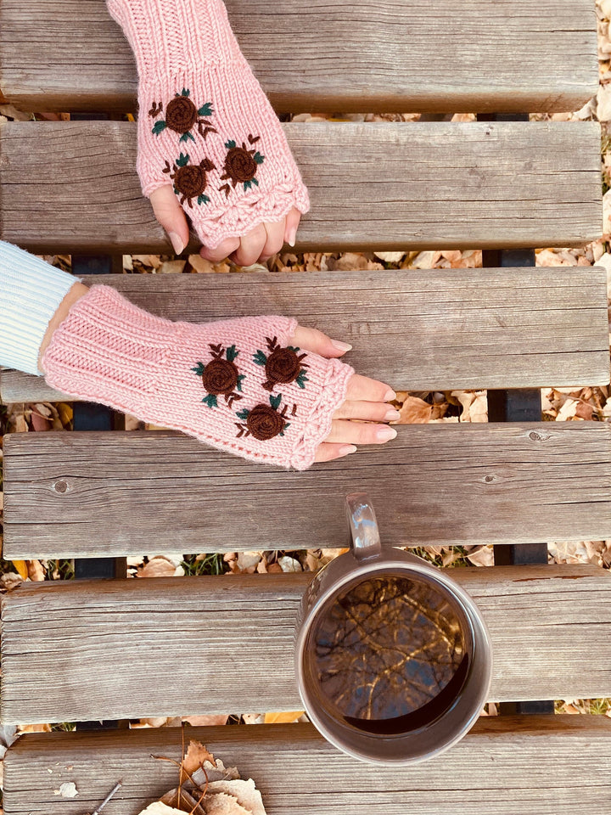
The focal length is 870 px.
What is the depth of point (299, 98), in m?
0.525
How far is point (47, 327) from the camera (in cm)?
49.9
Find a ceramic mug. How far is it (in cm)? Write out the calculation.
Location: (389, 650)
Endpoints: (349, 495), (417, 760)
Span in the image = sqrt((417 - 349)**2 + (760 - 495)**2) = 274 px
Real span ~ 14.0 cm
Distance from the camera = focal length * real span / span in the image = 870 * 14.0 / 274 = 44.5 cm
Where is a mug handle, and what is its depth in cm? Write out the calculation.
Location: (362, 526)
Endpoints: (356, 492), (367, 558)
Span in the image = sqrt((367 - 356)**2 + (558 - 492)**2) = 67 px
Real span ~ 3.2 cm
Distance from the camera = focal length * real span / span in the image = 870 * 3.2 / 67 = 41.6 cm
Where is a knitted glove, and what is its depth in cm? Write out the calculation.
Location: (199, 375)
Endpoints: (52, 337), (332, 411)
Span in the image = sqrt((332 - 52)**2 + (411 - 337)**2) = 290 px
Real span ~ 16.4 cm
Distance from the camera = focal length * real span / span in the image = 870 * 16.4 / 290 = 49.2 cm
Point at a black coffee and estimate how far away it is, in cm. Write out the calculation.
Location: (389, 654)
Endpoints: (330, 712), (447, 595)
Span in the image = sqrt((447 - 330)**2 + (712 - 595)**2) = 165 px
Real span ~ 8.5 cm
Distance from the camera = focal length * real span / span in the image = 870 * 8.5 / 165 = 44.8 cm
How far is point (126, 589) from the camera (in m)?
0.518
